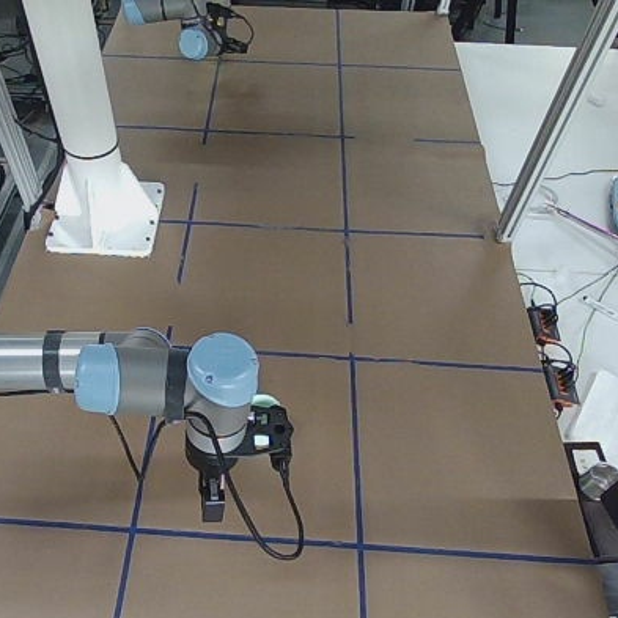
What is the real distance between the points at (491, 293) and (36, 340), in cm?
104.6
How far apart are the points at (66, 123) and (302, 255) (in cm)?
60.0
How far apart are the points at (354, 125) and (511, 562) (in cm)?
129.9
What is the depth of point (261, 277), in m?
1.374
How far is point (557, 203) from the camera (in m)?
1.680
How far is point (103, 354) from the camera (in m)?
0.615
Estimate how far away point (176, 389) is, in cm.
61.2
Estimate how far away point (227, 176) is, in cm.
159.2
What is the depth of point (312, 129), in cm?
172.2
